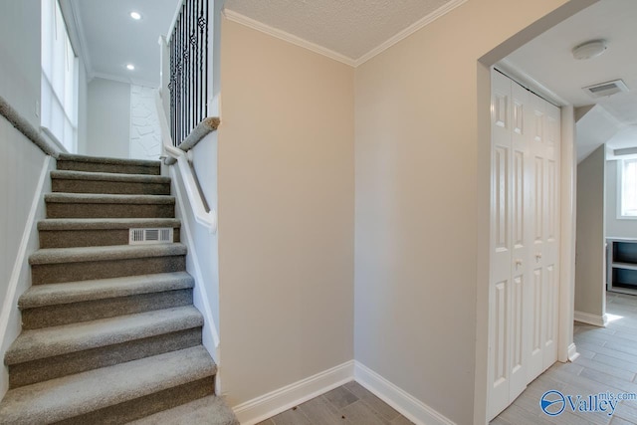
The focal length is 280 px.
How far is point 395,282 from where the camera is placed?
5.82 ft

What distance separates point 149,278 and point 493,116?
236 cm

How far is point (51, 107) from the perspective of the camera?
114 inches

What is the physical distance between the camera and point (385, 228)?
1.84 m

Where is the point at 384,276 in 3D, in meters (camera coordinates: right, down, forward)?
(0.43, 0.42, 1.85)

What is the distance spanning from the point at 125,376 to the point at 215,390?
451 mm

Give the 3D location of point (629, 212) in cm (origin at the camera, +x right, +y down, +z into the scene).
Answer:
(511, 0, 465)

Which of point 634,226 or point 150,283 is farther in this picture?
point 634,226

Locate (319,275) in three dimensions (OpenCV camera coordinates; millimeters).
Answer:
(10, 427, 1924)

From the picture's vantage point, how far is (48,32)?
2695mm

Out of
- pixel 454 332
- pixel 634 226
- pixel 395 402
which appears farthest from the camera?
pixel 634 226

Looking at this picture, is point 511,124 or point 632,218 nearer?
point 511,124

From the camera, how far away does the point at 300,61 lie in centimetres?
182

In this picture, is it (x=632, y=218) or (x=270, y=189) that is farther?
(x=632, y=218)

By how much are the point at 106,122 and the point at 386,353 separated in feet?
17.6

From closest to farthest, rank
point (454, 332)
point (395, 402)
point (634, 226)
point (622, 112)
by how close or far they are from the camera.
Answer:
point (454, 332)
point (395, 402)
point (622, 112)
point (634, 226)

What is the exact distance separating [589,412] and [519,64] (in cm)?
223

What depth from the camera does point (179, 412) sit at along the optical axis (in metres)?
1.42

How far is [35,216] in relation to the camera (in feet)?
5.83

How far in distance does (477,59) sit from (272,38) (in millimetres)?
1143

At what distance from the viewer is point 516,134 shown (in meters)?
1.83

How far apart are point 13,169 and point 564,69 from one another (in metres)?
3.26

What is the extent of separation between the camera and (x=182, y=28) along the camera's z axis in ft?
8.34
